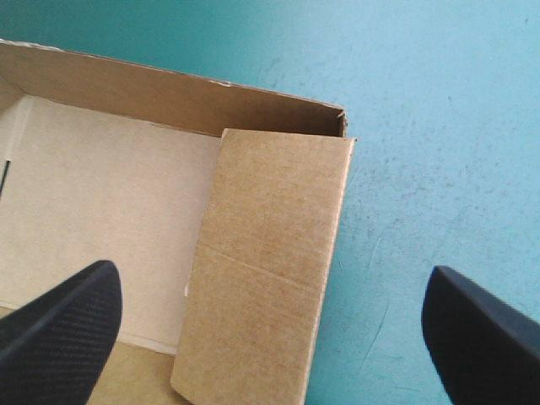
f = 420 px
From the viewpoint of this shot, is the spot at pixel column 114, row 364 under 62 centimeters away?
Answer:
yes
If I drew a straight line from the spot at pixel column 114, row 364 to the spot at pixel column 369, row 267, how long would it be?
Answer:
20 centimeters
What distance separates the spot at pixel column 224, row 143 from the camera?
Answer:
29 centimeters
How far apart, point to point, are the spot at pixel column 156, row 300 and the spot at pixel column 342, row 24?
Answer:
28 centimeters
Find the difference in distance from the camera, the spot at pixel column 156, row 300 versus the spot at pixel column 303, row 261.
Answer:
11 centimeters
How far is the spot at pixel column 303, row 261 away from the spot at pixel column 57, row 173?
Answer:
25 centimeters
